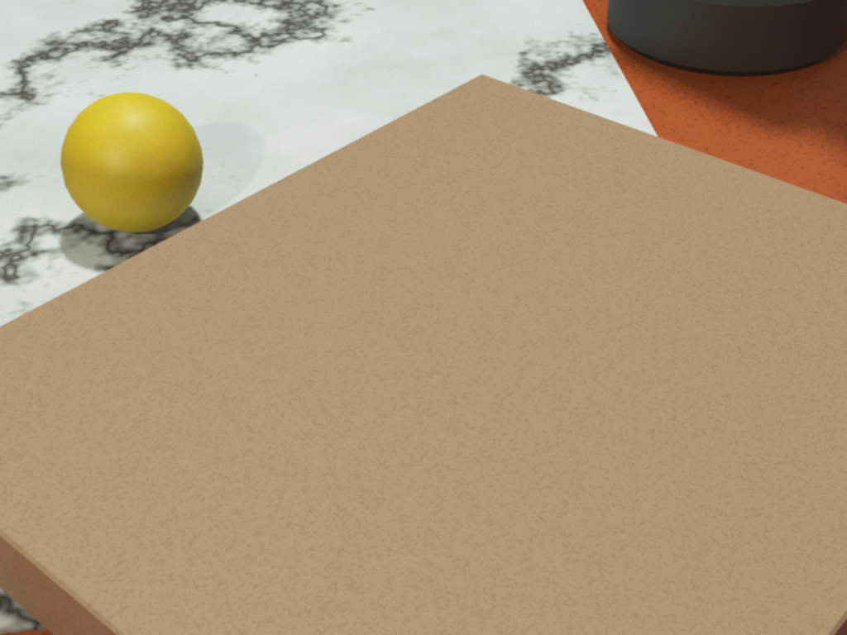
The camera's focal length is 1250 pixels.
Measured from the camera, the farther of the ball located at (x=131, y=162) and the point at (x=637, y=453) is the ball located at (x=131, y=162).
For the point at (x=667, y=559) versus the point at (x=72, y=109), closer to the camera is the point at (x=667, y=559).
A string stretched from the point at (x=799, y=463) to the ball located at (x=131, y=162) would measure 21.6 centimetres.
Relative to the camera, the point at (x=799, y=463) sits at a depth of 28.0 centimetres.
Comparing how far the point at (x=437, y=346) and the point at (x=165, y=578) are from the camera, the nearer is the point at (x=165, y=578).
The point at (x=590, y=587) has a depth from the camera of 25.2 centimetres.
